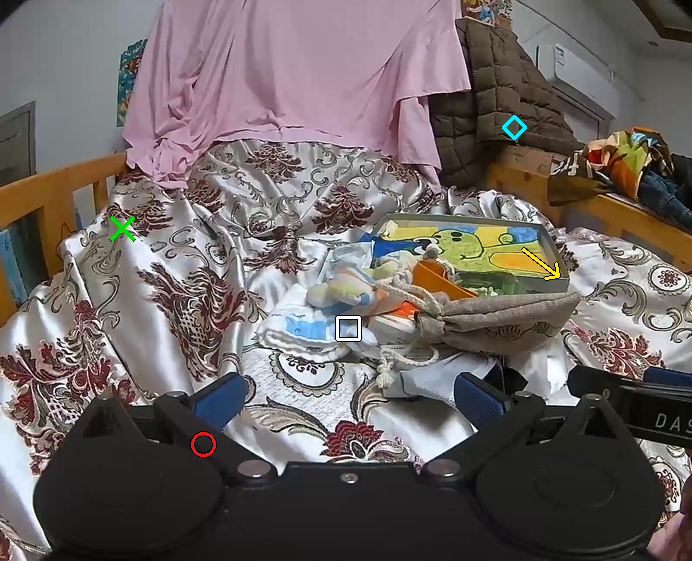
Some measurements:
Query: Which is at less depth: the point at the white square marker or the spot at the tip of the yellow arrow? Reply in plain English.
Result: The point at the white square marker is nearer the lens.
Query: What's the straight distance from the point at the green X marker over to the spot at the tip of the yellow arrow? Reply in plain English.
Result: It comes to 68.4 cm.
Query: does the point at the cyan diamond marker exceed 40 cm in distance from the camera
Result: yes
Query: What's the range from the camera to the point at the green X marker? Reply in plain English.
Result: That's 37.1 cm.
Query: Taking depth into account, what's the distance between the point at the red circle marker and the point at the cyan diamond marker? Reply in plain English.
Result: It's about 102.4 cm.
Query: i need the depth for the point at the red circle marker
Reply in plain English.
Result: It's about 6.5 cm away.
